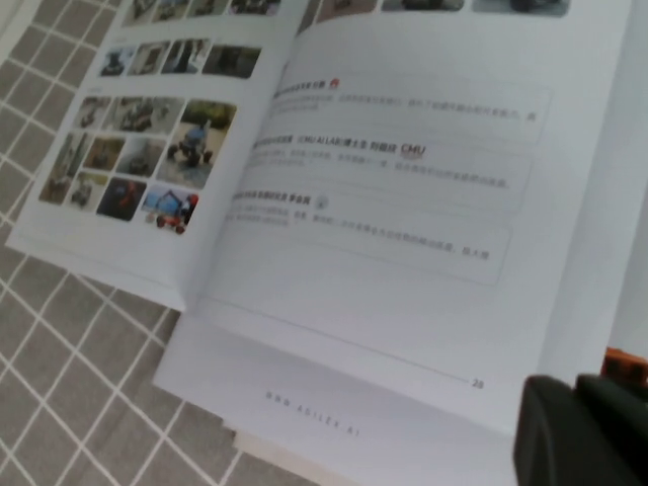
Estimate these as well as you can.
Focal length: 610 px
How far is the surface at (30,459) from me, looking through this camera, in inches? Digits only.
15.3
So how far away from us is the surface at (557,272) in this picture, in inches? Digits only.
8.8
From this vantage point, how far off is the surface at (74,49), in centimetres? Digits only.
51.8
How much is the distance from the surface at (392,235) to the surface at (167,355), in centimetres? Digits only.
16.2
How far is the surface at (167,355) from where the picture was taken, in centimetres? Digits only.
34.8
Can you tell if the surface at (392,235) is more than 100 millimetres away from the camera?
yes
